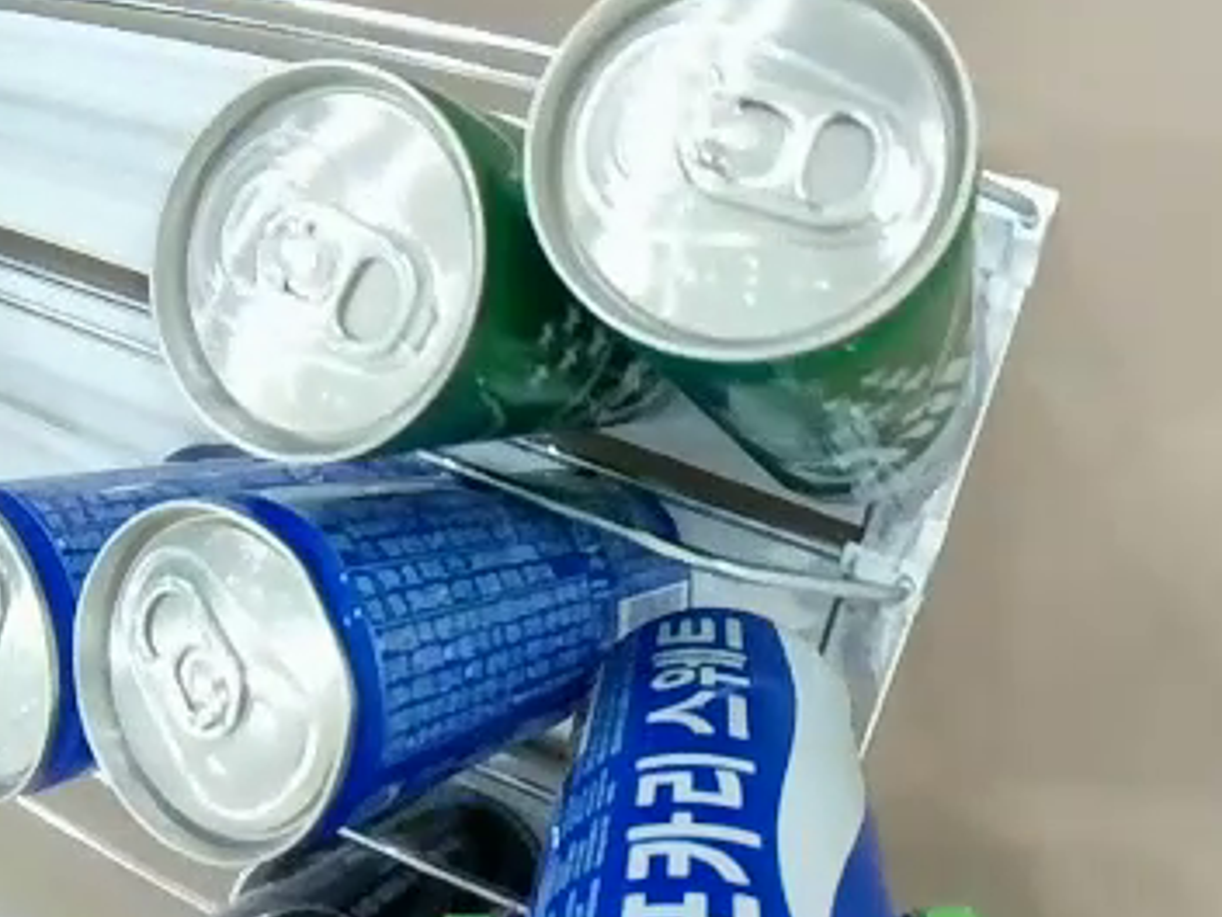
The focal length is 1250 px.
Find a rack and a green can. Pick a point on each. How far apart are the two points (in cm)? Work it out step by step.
Rack: pixel (36, 95), depth ≈ 31.4 cm
Green can: pixel (755, 137), depth ≈ 13.4 cm
Offset across the image ≈ 22.7 cm
Depth offset = 31.4 − 13.4 = 18.0 cm
Distance = √(offset across the image² + depth offset²) = √(22.7² + 18.0²) = 29.0 cm
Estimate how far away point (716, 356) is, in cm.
13.4
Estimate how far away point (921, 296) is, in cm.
13.7
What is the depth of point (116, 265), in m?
0.316
